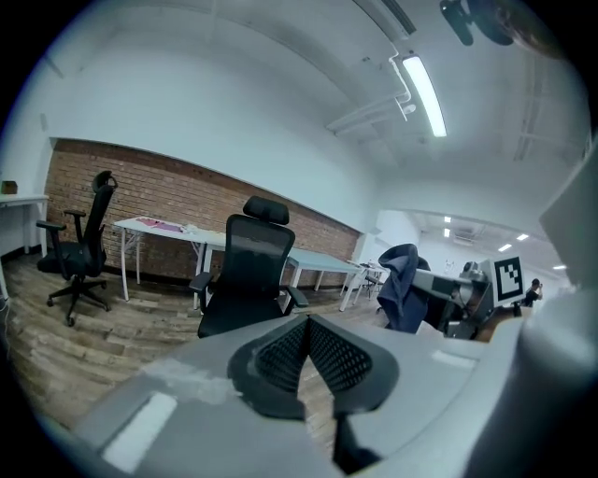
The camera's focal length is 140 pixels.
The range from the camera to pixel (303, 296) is 0.86 m.
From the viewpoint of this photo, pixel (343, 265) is 1.90 m away.
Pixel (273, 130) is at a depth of 1.46 m.
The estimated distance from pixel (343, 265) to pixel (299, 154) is 1.67 m.
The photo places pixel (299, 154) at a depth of 1.75 m.
